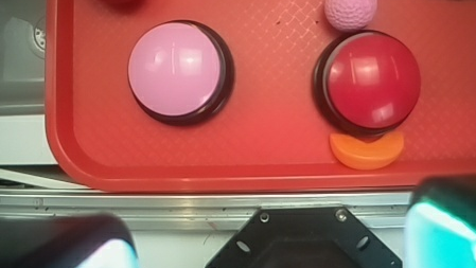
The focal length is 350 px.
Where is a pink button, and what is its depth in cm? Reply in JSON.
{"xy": [177, 72], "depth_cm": 25.9}
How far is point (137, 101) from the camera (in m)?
0.27
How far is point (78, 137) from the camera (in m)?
0.29
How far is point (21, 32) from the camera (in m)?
0.29
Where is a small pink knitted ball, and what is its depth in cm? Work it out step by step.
Location: (351, 4)
Edge pixels: (323, 5), (376, 5)
Span in pixels = 376 - 323 = 53 px
Real span: about 4.0 cm
Distance from the camera = focal length * real span / span in pixels = 350 * 4.0 / 53 = 26.4 cm
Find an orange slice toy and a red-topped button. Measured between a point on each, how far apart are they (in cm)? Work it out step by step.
Orange slice toy: at (368, 150), depth: about 27.8 cm
Red-topped button: at (372, 79), depth: about 25.7 cm
Gap across the image: about 5.5 cm
Depth gap = 27.8 - 25.7 = 2.1 cm
Straight-line distance = sqrt(gap across the image^2 + depth gap^2) = sqrt(5.5^2 + 2.1^2) = 5.9 cm
